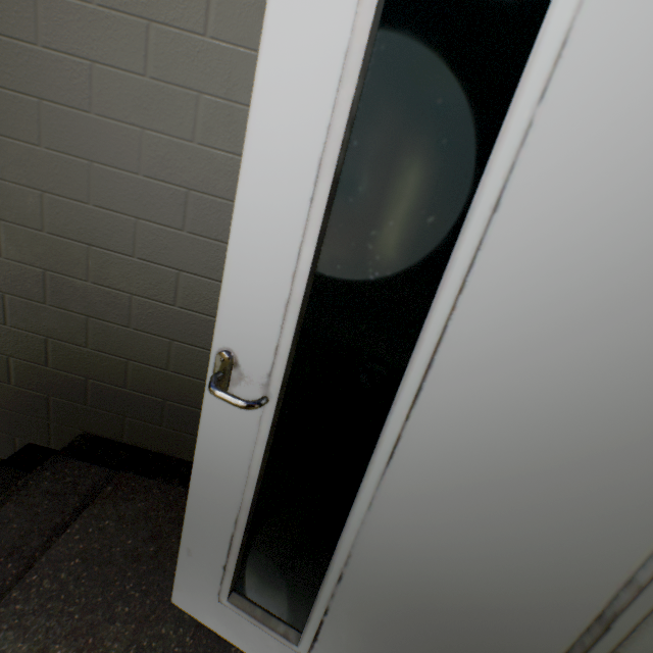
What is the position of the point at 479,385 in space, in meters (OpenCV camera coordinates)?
(0.29, 0.11, 0.62)

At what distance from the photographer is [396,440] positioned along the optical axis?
28.0 inches

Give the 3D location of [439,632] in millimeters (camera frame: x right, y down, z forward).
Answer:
(276, 748, 799)

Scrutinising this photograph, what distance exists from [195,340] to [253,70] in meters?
1.08

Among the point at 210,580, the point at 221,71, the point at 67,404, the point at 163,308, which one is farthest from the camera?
the point at 67,404

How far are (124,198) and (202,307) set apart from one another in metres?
0.53

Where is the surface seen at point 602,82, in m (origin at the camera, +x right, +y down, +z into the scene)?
(0.39, -0.35, 0.47)

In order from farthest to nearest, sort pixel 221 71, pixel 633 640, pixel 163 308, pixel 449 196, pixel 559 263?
1. pixel 163 308
2. pixel 221 71
3. pixel 633 640
4. pixel 449 196
5. pixel 559 263

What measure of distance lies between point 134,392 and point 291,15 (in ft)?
5.37

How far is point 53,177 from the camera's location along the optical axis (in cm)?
132

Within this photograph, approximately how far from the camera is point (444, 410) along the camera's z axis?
2.16 feet

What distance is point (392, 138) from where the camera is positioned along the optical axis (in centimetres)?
59

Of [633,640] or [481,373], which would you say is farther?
[633,640]

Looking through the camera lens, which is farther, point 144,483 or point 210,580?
point 144,483

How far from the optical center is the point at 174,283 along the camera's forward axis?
4.67 ft

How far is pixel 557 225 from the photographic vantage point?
0.52 m

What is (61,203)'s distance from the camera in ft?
4.44

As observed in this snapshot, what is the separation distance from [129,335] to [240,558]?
3.54 feet

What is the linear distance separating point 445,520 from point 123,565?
4.05 feet

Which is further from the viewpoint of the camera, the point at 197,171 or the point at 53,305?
the point at 53,305

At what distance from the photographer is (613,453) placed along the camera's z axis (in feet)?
1.89

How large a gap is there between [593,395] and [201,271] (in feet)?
4.41

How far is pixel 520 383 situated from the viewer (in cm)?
60
